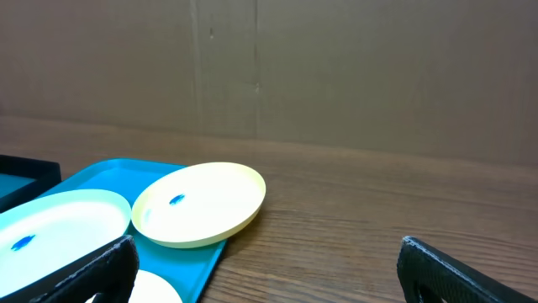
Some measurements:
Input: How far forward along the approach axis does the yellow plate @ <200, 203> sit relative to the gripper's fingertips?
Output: 26.5 centimeters
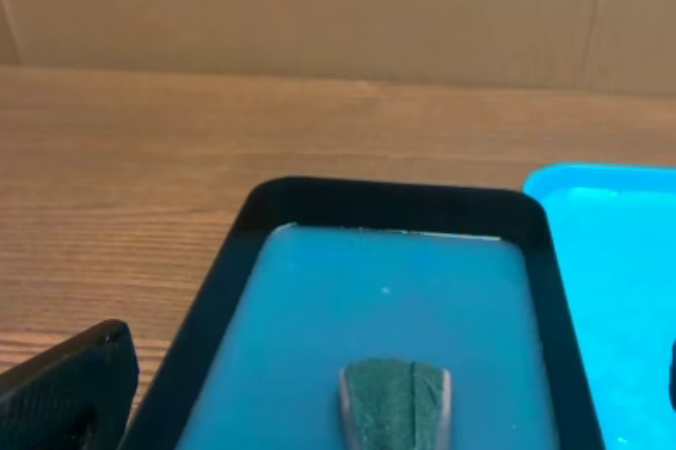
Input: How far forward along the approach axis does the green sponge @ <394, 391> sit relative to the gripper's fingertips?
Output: 10.4 centimeters
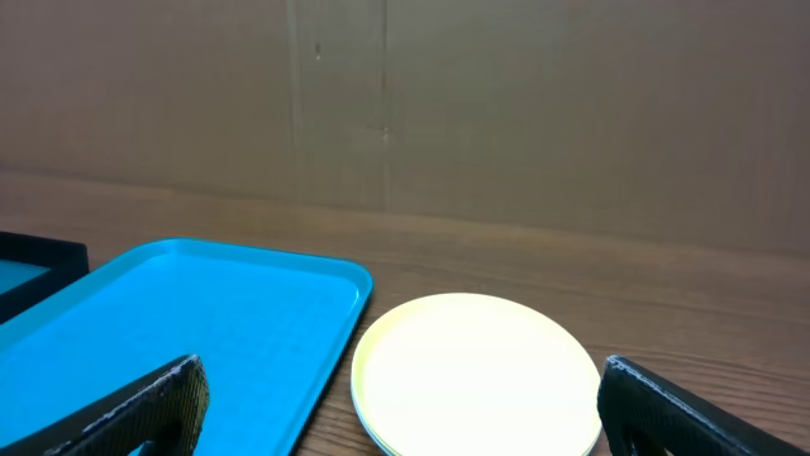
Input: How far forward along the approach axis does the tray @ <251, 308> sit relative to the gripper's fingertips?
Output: 27.2 centimeters
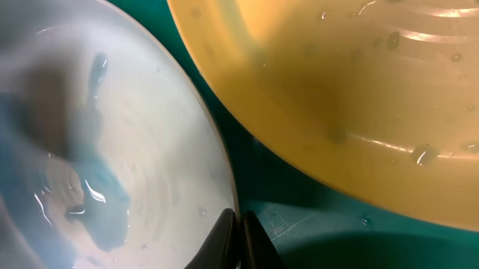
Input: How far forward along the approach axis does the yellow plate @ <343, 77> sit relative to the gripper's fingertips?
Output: 1.3 centimeters
